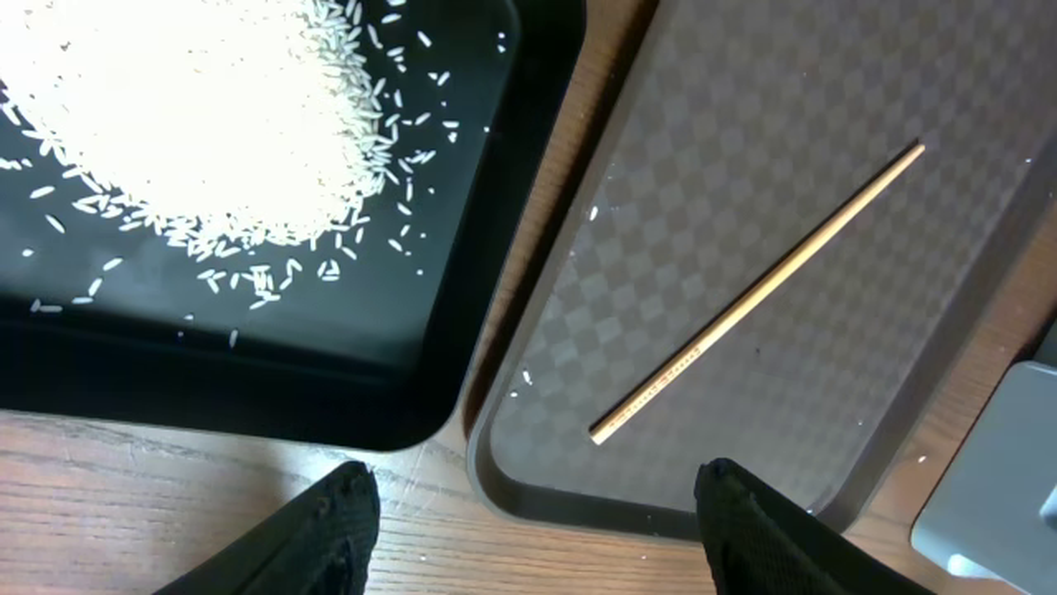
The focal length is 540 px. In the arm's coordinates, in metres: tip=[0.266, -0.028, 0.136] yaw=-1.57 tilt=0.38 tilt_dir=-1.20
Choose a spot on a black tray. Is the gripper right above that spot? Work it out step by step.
Black tray: at (339, 374)
Going straight down, the gripper lands at: (409, 272)
Gap right in the image ≈ -0.032 m
Gap up in the image ≈ -0.044 m
Image right, in the arm's axes = (cos(yaw), sin(yaw)) = (cos(-1.57), sin(-1.57)) = (0.001, -1.000)
Image up, in the arm's axes = (-sin(yaw), cos(yaw)) = (1.000, 0.001)
Move = gap right × image right + gap up × image up = -0.032 × (0.001, -1.000) + (-0.044) × (1.000, 0.001) = (-0.044, 0.032) m
Goal = tip + move = (0.266, -0.028) + (-0.044, 0.032) = (0.222, 0.004) m
Length of the move = √((-0.044)² + 0.032²) = 0.054 m
Lined up (within 0.02 m)? 0.054 ≥ 0.02, so no
